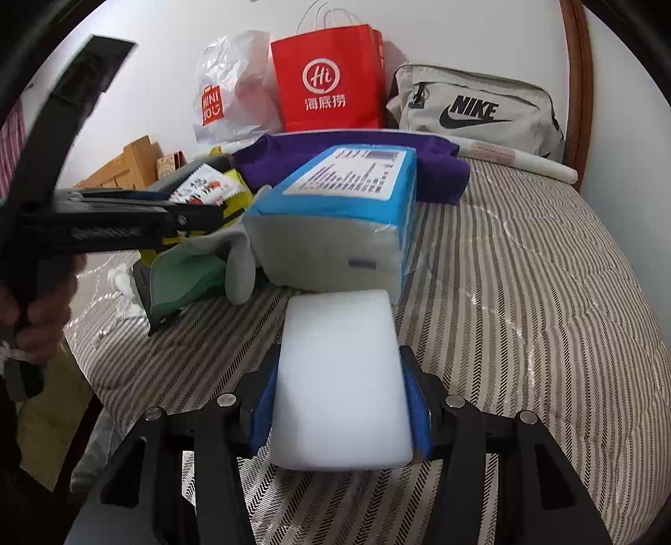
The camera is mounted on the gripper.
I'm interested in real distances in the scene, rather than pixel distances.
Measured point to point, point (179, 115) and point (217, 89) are 0.42 m apart.
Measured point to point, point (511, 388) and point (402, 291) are 0.09 m apart.
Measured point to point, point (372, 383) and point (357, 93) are 0.55 m apart.
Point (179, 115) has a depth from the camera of 0.66 m.
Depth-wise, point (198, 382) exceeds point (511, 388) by 0.02 m.
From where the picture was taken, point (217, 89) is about 0.43 m away.
